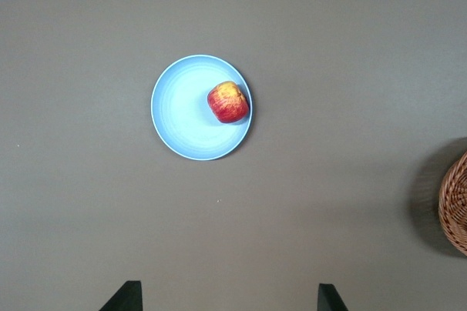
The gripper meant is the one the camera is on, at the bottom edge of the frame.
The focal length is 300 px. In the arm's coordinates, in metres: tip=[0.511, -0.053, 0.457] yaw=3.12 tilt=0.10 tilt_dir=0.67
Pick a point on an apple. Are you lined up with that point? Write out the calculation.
Apple: pixel (228, 104)
Where the gripper would land: (261, 184)
Gap right in the image ≈ -0.052 m
Gap up in the image ≈ 0.153 m
Image right, in the arm's axes = (cos(yaw), sin(yaw)) = (cos(3.12), sin(3.12)) = (-1.000, 0.022)
Image up, in the arm's axes = (-sin(yaw), cos(yaw)) = (-0.022, -1.000)
Move = gap right × image right + gap up × image up = -0.052 × (-1.000, 0.022) + 0.153 × (-0.022, -1.000) = (0.049, -0.154) m
Target = tip + move = (0.511, -0.053) + (0.049, -0.154) = (0.560, -0.207) m
Length of the move = √(0.049² + (-0.154)²) = 0.162 m
Lined up (within 0.02 m)? 0.162 ≥ 0.02, so no
